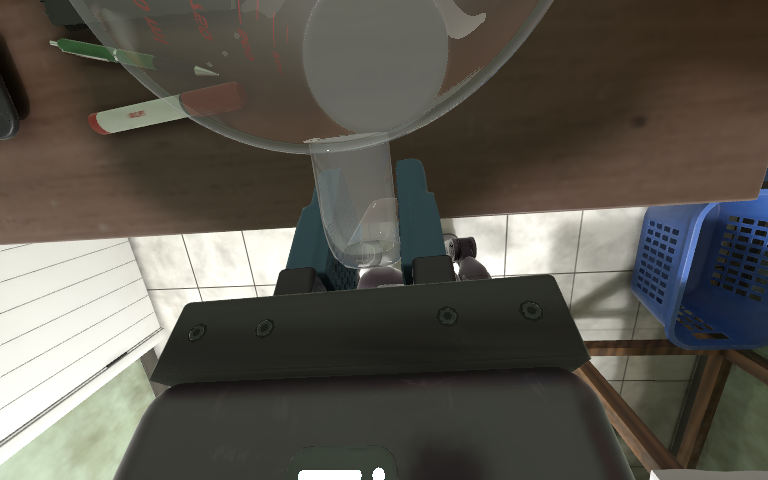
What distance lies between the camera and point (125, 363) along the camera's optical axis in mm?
1290

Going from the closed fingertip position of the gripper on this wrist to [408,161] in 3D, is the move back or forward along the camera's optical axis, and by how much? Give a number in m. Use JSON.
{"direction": "back", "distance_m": 0.019}

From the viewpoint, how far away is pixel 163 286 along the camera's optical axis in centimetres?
142.6

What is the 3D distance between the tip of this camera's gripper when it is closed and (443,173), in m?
0.130

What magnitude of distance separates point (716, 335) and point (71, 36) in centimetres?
193.5

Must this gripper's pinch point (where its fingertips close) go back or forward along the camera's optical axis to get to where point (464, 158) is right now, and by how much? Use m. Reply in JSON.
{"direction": "forward", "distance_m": 0.107}

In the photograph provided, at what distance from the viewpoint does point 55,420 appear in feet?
3.386

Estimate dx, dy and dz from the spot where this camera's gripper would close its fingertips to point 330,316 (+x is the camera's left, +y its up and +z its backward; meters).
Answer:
(0.009, -0.038, 0.064)

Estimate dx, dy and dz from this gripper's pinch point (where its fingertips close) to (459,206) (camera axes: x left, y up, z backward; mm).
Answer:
(-71, 10, -119)

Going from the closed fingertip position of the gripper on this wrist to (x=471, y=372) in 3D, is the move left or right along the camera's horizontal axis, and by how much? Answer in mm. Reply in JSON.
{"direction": "right", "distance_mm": 21}

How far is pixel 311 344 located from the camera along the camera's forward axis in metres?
0.063

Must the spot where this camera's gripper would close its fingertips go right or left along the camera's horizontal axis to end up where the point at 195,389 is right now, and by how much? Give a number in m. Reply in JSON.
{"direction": "left", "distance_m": 0.038}

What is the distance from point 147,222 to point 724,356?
6.010ft

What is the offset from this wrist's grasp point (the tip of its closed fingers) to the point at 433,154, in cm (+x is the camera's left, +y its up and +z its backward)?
(-4.6, 5.3, -10.7)

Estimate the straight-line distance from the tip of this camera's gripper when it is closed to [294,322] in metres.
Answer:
0.077

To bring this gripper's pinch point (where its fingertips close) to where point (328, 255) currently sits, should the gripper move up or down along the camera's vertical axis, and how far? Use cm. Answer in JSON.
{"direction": "down", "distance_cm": 2.5}

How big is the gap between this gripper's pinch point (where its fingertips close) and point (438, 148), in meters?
0.130

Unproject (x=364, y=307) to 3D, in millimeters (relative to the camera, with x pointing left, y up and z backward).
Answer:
(5, -16, -66)

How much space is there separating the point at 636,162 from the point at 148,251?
1.785 meters

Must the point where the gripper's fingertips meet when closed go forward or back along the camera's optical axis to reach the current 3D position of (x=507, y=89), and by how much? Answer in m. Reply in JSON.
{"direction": "forward", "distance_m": 0.089}
